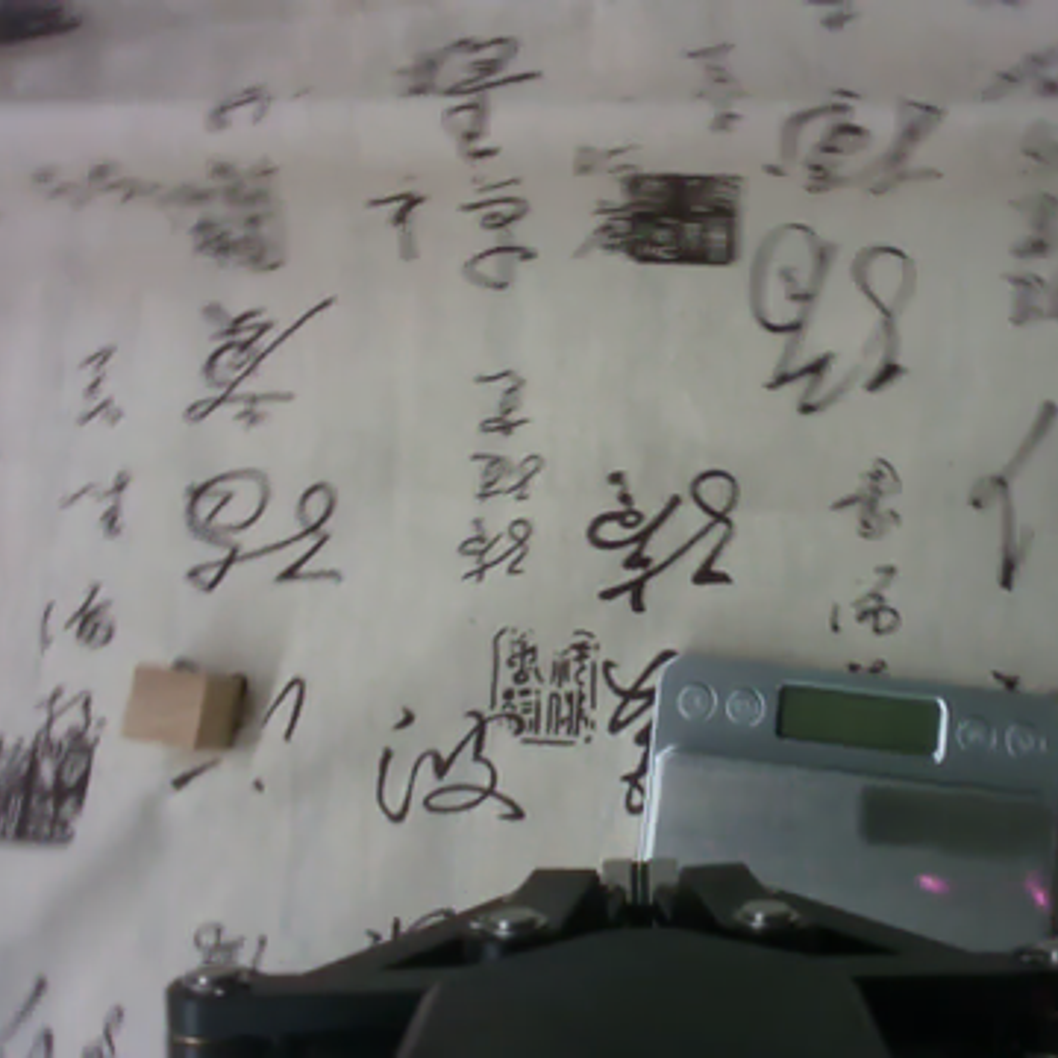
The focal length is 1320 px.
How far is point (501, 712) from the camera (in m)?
0.346
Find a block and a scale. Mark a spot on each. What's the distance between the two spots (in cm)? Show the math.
Block: at (183, 709), depth ≈ 33.2 cm
Scale: at (862, 794), depth ≈ 33.4 cm
Offset across the image ≈ 17.1 cm
Depth offset = 33.4 - 33.2 = 0.2 cm
Total distance = √(offset across the image² + depth offset²) = √(17.1² + 0.2²) = 17.1 cm
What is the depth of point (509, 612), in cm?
34.6
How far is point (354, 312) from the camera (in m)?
0.353
